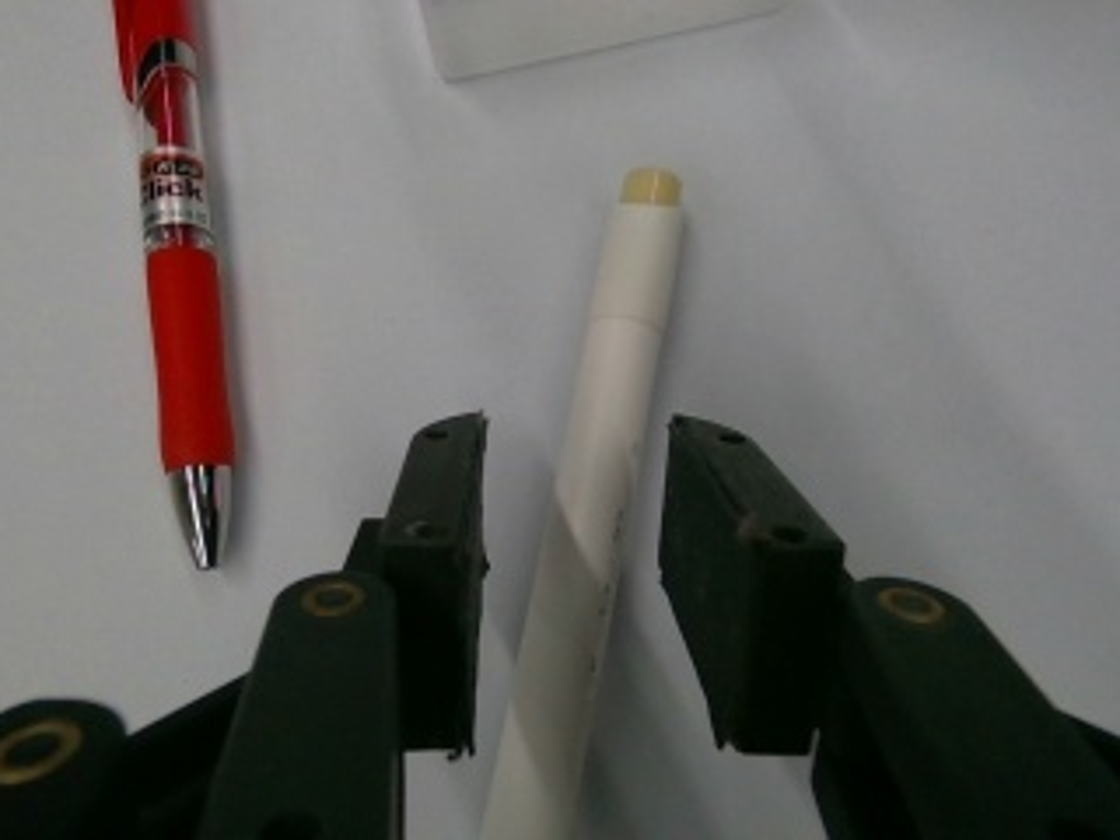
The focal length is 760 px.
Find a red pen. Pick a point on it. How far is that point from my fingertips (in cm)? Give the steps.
Where the fingertips would meet: pixel (559, 464), depth ≈ 11.2 cm
Red pen: pixel (180, 278), depth ≈ 12.8 cm
Ahead = object depth - fingertip depth = 12.8 - 11.2 = 1.6 cm
Right of the fingertips ≈ -6.3 cm
Down from the fingertips ≈ -3.0 cm
Total distance = √(ahead² + right² + down²) = √(1.6² + (-6.3)² + (-3.0)²) = 7.2 cm
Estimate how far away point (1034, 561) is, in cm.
12.0
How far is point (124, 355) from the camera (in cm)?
13.6
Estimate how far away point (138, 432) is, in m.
0.133
